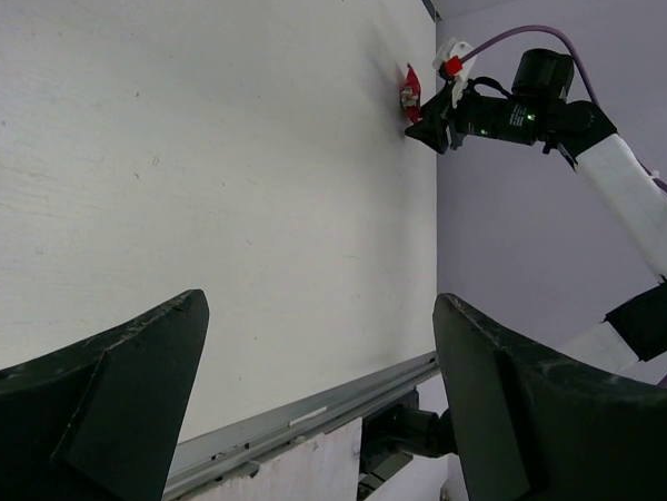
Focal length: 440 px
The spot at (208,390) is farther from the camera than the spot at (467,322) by 9.2 inches.
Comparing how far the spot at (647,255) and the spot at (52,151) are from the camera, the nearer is the spot at (52,151).
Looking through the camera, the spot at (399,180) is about 27.3 inches away.
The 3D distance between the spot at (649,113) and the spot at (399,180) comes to 18.2 inches.
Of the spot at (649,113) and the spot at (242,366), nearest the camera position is the spot at (242,366).
